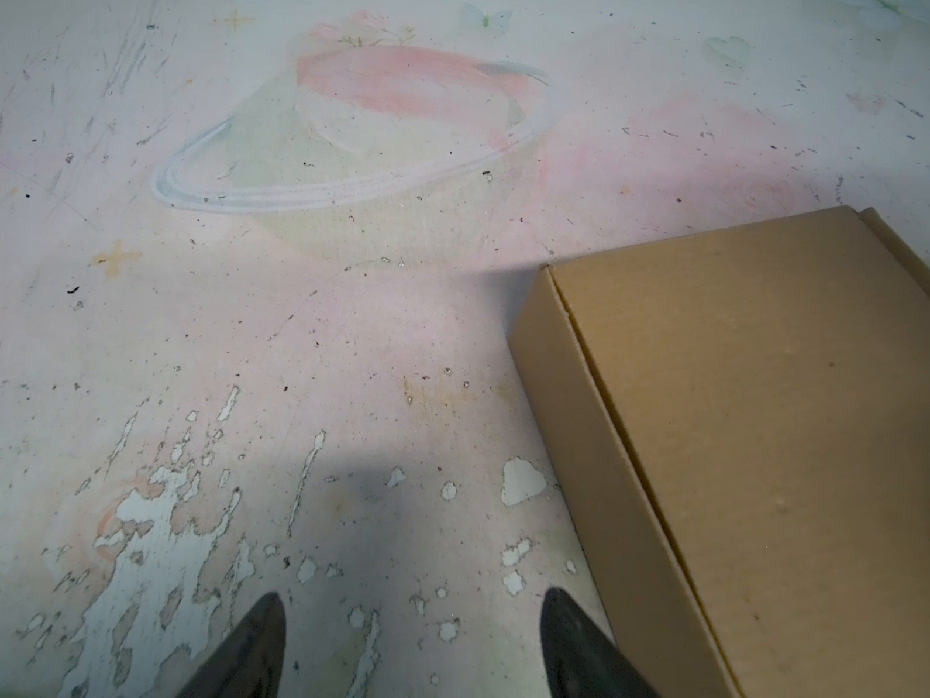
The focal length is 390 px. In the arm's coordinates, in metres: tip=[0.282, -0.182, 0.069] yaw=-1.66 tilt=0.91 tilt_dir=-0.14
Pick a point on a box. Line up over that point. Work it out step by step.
Box: pixel (754, 370)
Spot straight below the gripper: (394, 598)
Gap right in the picture ≈ 0.122 m
Gap up in the picture ≈ 0.067 m
Picture right, in the arm's axes = (cos(yaw), sin(yaw)) = (cos(-1.66), sin(-1.66)) = (-0.089, -0.996)
Picture up, in the arm's axes = (-sin(yaw), cos(yaw)) = (0.996, -0.089)
Move = gap right · picture right + gap up · picture up = 0.122 · (-0.089, -0.996) + 0.067 · (0.996, -0.089) = (0.056, -0.127) m
New position = tip + move = (0.282, -0.182) + (0.056, -0.127) = (0.338, -0.309) m
Length of the move = √(0.056² + (-0.127)²) = 0.139 m
Lined up to begin with (within 0.02 m)? 0.139 ≥ 0.02, so no
